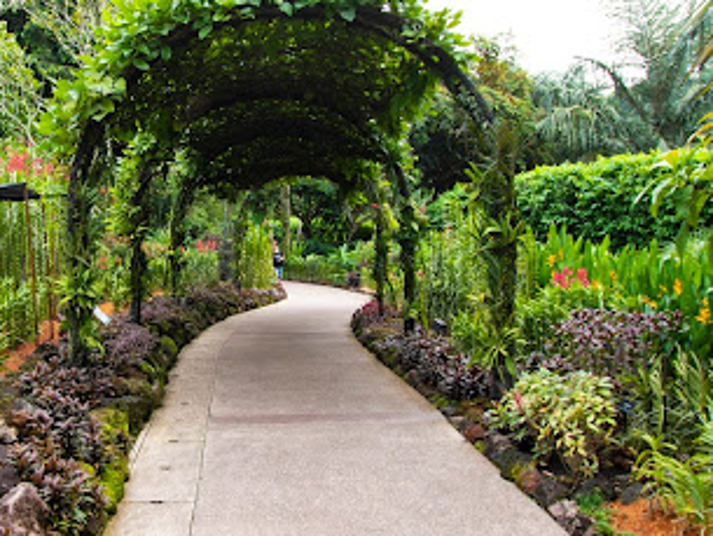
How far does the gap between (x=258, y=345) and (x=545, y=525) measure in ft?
17.0

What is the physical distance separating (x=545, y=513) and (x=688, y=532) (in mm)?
682

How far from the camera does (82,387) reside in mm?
4328

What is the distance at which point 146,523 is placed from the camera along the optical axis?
10.5 ft

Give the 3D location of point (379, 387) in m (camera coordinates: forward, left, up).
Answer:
(5.99, -0.15, -1.03)

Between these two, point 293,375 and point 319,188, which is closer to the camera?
point 293,375

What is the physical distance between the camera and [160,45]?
15.7 feet

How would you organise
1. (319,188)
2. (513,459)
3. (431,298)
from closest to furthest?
(513,459)
(431,298)
(319,188)

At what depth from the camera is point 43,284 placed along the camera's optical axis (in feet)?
20.6

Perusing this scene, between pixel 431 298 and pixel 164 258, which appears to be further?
pixel 164 258

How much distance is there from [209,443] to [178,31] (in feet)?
10.1

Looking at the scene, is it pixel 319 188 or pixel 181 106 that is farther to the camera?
pixel 319 188

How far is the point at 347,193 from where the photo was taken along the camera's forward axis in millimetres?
11049

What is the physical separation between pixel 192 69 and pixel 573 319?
161 inches

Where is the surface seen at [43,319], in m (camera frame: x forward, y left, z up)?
(6.20, 3.15, -0.52)

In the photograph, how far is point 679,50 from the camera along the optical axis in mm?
18974

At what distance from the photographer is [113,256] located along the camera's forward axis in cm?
887

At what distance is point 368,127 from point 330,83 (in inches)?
40.7

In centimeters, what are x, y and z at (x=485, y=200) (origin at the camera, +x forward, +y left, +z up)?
(503, -88, 51)

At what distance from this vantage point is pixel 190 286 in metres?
11.8

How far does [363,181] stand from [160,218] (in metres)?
3.16

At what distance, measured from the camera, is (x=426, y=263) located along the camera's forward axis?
7.89 metres

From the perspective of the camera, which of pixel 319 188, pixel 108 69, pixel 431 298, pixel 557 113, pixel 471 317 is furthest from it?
pixel 319 188
